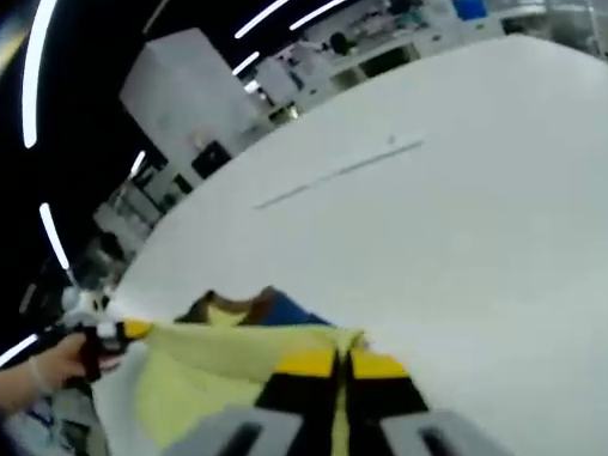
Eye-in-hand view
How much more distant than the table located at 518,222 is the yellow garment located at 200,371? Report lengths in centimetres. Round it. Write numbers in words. nine centimetres
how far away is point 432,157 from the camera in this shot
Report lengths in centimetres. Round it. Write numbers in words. twenty-four centimetres
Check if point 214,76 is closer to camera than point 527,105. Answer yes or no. no
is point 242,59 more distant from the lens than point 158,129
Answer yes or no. yes
